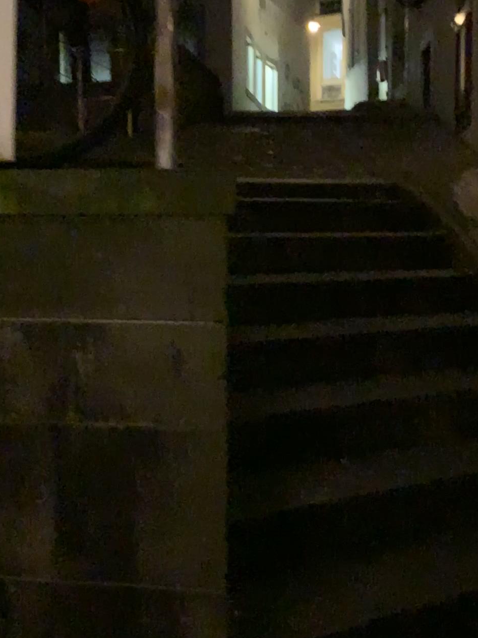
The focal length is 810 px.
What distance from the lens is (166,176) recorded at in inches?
68.8

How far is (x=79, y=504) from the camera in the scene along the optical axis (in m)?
1.87

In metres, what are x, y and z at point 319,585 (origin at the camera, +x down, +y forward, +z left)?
(0.72, 2.28, -0.22)

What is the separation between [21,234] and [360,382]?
169 cm

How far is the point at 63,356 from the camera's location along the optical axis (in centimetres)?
183

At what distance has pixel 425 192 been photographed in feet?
15.6

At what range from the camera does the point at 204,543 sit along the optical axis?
183cm

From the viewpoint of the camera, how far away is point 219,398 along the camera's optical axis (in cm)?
180

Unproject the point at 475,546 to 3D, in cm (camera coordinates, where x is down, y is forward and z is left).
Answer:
(69, 253, -72)

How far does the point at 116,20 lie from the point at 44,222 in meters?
0.60

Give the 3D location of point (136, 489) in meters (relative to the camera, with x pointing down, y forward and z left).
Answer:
(0.38, 1.85, 0.23)

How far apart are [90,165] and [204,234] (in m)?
0.30

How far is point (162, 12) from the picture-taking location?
6.03 feet

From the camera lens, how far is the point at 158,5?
6.01ft

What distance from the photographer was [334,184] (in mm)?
4709
